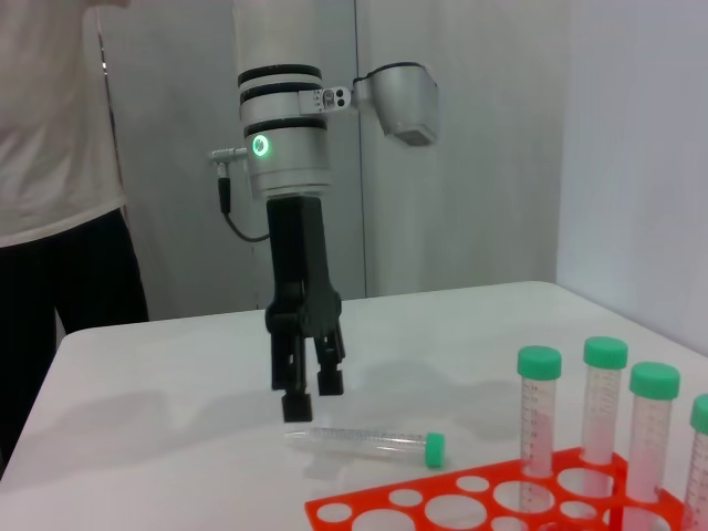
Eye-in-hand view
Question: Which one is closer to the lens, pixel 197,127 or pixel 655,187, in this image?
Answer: pixel 655,187

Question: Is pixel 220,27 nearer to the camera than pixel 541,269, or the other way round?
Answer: pixel 541,269

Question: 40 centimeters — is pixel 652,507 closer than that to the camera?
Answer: Yes

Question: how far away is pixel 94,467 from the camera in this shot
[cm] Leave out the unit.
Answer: 50.7

